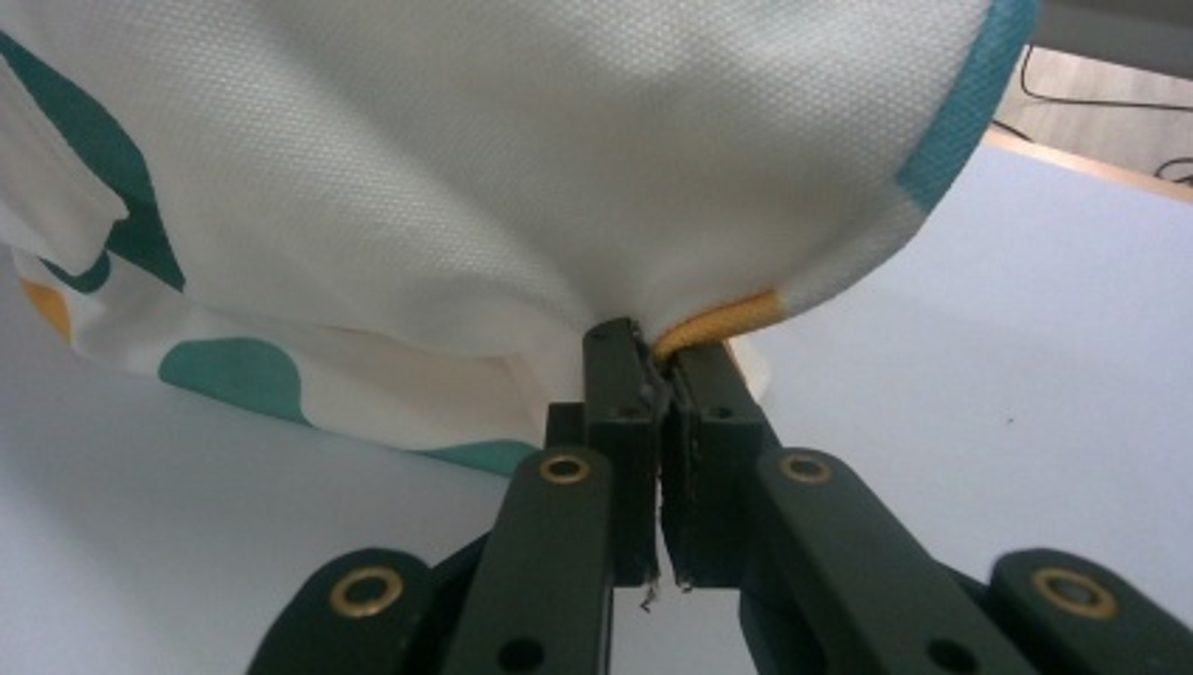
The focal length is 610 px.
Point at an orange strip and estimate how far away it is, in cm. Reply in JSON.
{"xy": [716, 319], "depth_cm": 10.0}
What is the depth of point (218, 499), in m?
0.201
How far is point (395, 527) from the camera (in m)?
0.195
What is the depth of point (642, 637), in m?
0.173
